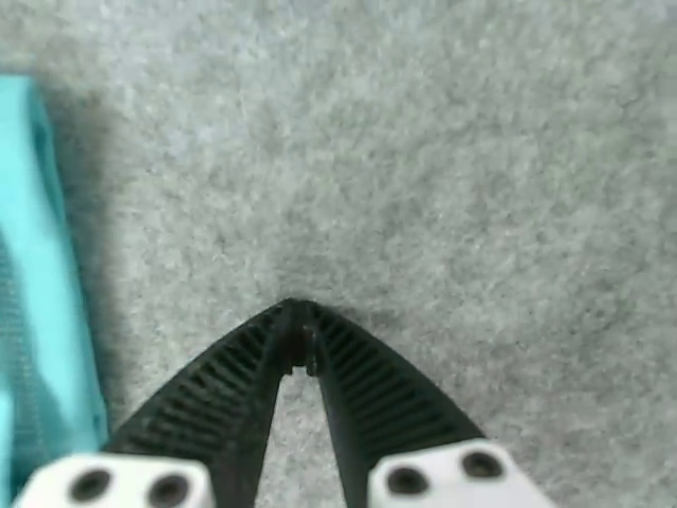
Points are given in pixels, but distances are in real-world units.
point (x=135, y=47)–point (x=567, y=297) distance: 11.0 cm
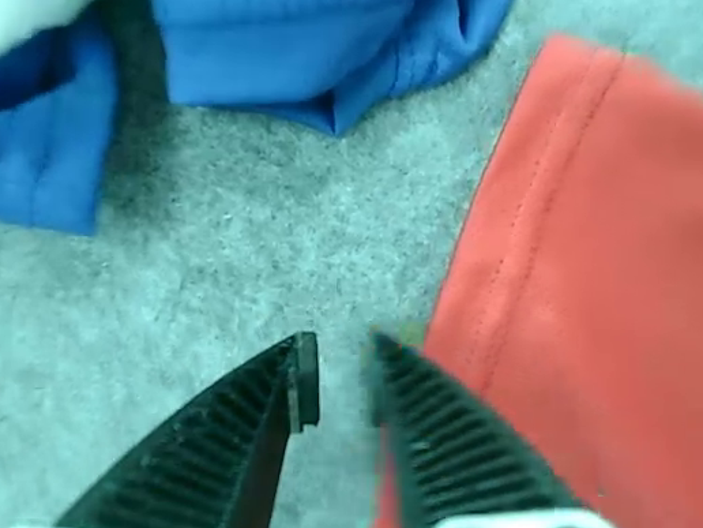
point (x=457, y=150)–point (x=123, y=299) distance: 8.9 cm
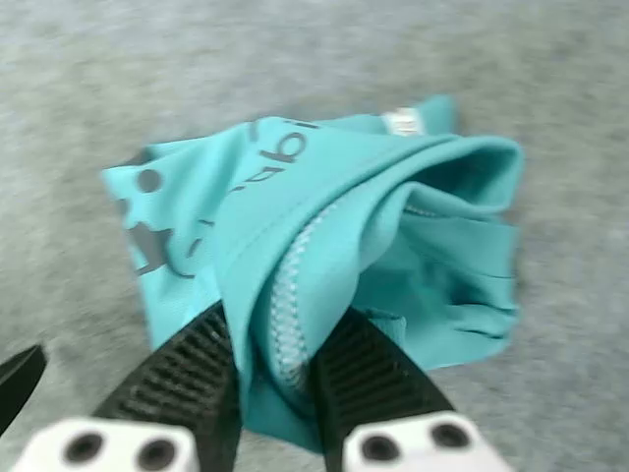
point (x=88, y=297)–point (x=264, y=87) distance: 13.2 cm
